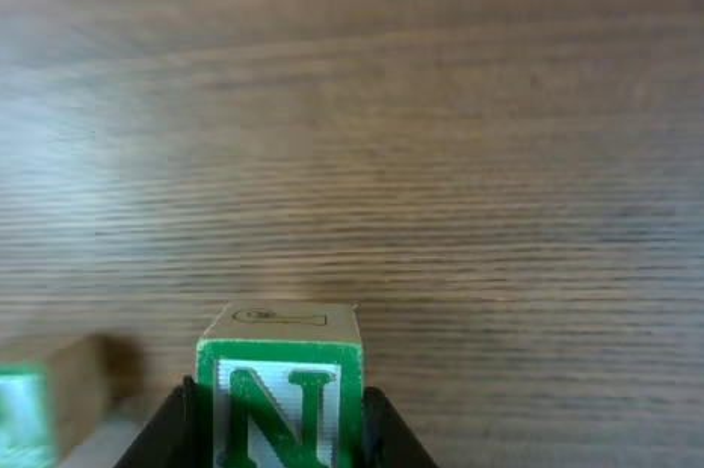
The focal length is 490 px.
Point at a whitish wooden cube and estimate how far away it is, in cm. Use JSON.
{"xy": [280, 347], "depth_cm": 9.0}
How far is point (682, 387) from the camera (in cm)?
13.7
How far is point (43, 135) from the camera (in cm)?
15.1
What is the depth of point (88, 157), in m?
0.150
